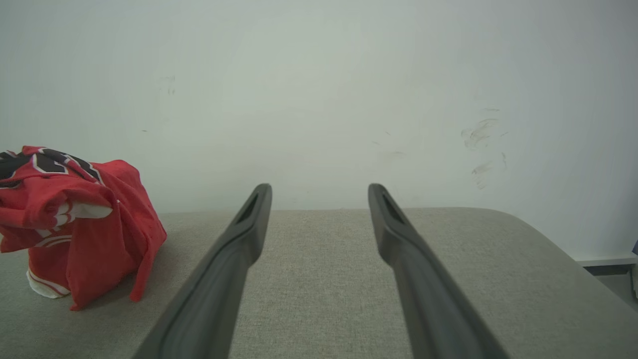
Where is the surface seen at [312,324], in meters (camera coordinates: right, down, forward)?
(-0.006, 0.157, 0.255)

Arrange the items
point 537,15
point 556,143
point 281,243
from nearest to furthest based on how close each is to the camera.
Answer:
point 281,243 < point 537,15 < point 556,143

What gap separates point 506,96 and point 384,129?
278mm

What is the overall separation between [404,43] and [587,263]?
82.7cm

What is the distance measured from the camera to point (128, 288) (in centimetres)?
31.1

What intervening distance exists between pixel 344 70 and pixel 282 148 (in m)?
0.235

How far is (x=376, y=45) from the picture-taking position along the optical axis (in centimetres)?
52.1

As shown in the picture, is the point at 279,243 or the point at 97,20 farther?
the point at 97,20

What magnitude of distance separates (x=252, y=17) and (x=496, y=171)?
677 mm

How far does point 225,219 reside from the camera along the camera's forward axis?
479mm

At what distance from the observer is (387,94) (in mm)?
554

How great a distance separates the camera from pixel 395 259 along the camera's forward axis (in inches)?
3.10

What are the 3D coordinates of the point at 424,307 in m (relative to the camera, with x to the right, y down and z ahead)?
(0.027, 0.033, 0.060)

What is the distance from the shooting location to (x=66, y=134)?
25.34 inches

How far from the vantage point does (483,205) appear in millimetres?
634

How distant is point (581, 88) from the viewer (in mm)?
514

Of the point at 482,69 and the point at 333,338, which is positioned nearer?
the point at 333,338

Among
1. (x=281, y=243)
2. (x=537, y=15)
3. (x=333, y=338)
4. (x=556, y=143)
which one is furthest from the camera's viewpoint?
(x=556, y=143)

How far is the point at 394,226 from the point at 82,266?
1.161ft

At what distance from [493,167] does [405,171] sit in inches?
8.42

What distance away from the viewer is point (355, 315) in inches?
10.32

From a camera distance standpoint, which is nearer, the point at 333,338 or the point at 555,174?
the point at 333,338

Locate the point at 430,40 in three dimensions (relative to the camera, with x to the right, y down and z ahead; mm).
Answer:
(238, -290, 510)
